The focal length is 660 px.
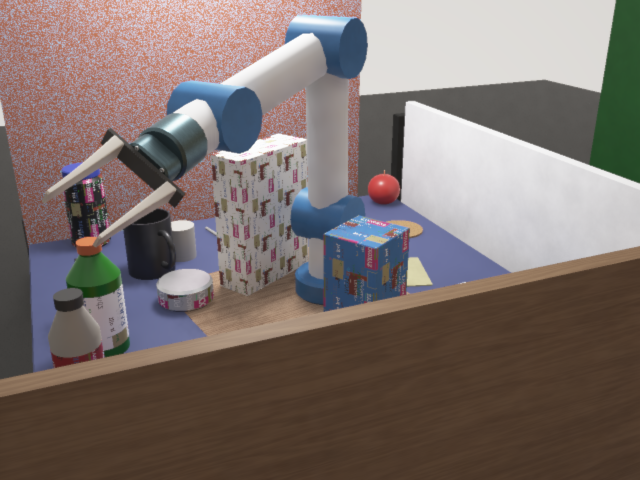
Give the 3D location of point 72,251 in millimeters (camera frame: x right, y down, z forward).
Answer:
(-447, 21, 1200)

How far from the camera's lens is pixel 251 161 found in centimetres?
97.1

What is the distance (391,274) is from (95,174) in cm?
66.2

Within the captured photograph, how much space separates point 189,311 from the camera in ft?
3.27

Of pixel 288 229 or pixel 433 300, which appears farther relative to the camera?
pixel 288 229

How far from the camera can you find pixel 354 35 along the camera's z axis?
0.88 metres

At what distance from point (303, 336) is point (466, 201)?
34.46 inches

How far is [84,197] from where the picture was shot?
116.3 centimetres

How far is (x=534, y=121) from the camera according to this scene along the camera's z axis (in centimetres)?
502.2

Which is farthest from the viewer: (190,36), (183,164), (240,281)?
(190,36)

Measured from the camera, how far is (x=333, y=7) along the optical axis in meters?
1.47

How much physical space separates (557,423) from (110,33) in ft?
3.62

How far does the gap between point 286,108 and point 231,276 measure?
23.25 inches

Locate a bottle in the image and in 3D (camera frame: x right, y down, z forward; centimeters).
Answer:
(101,294), at (-27.7, 6.9, 84.2)

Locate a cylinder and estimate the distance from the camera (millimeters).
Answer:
(184, 240), 1144 millimeters

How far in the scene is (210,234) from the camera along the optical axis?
1272 mm

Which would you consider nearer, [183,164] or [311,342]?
[311,342]

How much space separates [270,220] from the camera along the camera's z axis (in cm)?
104.0

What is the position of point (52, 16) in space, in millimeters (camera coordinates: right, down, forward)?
(-509, -425, 1263)
